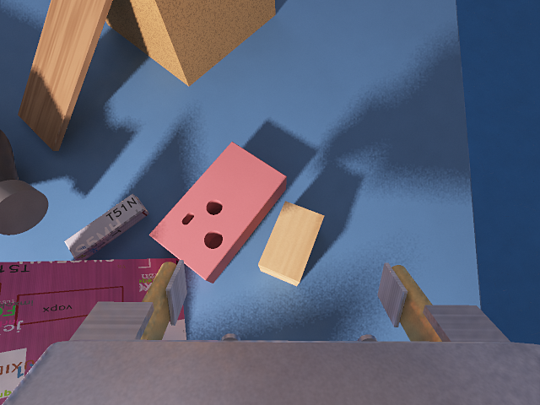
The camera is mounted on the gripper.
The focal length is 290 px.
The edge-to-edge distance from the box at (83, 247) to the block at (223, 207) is 2.1 centimetres.
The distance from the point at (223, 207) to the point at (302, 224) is 5.0 centimetres.
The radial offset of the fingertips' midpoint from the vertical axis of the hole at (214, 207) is 6.3 centimetres.
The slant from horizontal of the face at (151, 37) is 90°.
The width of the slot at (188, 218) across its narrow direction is 0.5 centimetres.
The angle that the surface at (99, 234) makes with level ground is 1°.
